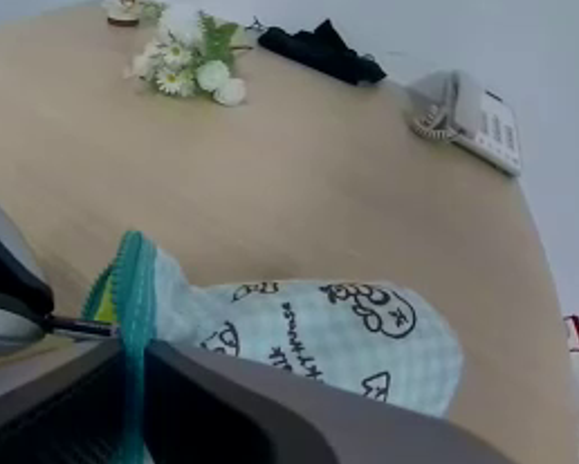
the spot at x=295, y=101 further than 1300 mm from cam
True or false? False.
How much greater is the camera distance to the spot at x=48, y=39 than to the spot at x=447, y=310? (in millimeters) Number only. 86
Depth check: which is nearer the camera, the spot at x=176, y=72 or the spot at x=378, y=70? spot at x=176, y=72
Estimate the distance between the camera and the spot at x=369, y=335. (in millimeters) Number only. 162
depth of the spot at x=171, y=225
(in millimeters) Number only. 263
